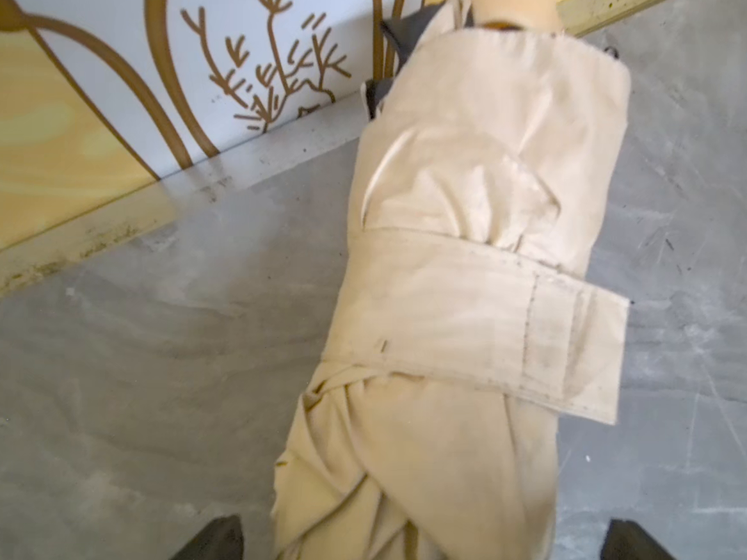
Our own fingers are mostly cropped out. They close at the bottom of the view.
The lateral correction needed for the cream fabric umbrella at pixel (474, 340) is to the right.
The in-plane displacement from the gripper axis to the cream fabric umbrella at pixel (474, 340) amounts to 1.2 centimetres to the right and 3.9 centimetres up.
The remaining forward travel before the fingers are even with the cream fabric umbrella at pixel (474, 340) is 1.6 centimetres.
